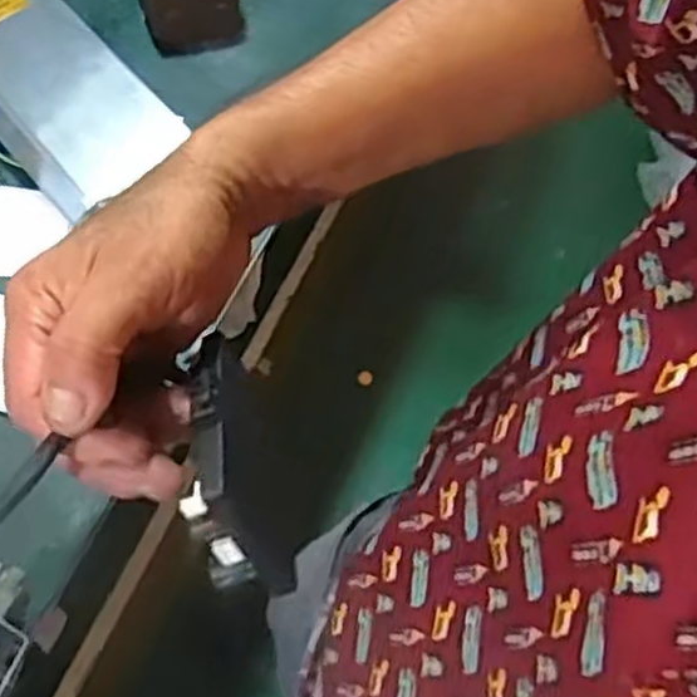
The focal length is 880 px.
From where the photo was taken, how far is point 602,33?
38.9cm

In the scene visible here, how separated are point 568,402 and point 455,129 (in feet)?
0.465

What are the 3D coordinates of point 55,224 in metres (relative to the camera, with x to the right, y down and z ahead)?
(-0.285, -0.118, 0.830)

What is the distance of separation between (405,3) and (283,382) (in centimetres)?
124.0

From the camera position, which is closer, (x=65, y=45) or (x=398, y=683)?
(x=398, y=683)

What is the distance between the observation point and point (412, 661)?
379mm

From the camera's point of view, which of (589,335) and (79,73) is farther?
(79,73)

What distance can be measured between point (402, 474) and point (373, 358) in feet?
0.645

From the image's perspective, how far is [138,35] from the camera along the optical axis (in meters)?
0.929

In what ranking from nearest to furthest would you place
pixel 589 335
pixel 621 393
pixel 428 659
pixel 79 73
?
pixel 621 393, pixel 589 335, pixel 428 659, pixel 79 73

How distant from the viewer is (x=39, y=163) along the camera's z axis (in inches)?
32.73

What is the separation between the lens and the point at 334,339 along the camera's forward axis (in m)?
1.642

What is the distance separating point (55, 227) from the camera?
32.66 inches

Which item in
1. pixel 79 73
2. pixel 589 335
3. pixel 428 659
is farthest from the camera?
pixel 79 73

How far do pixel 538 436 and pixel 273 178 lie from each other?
13.8 centimetres

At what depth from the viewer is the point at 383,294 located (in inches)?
66.56

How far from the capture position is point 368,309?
166.9 centimetres

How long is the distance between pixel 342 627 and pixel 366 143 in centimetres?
21.4

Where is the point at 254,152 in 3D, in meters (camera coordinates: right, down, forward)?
(-0.038, -0.079, 0.353)

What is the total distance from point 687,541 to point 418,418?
4.692 feet

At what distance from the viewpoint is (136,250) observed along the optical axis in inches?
12.41

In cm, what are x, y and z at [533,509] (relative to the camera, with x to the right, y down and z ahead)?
(5.3, 4.5, 31.0)

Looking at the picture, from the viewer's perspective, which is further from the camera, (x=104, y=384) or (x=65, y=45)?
(x=65, y=45)
